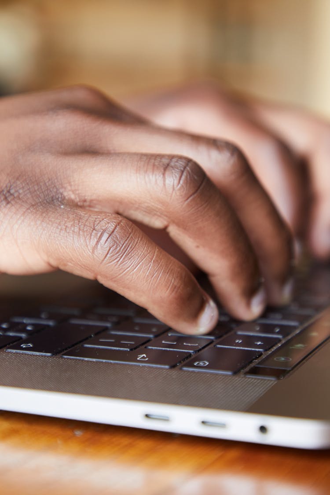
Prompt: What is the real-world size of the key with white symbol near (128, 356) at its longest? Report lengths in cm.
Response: 3.5

